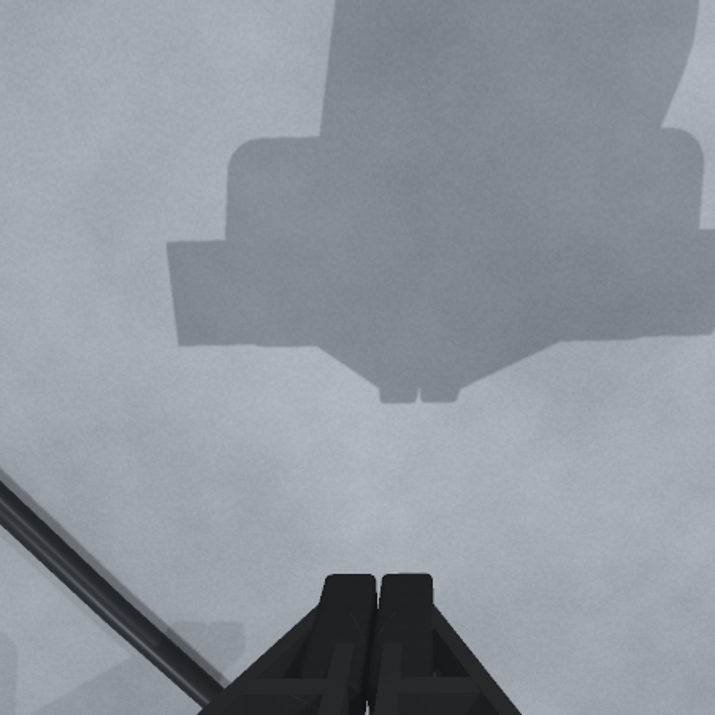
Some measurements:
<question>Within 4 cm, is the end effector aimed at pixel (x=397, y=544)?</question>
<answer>Yep</answer>
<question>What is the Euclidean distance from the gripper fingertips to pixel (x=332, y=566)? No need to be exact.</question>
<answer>6 cm</answer>
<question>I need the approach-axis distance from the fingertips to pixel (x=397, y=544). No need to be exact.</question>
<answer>5 cm</answer>
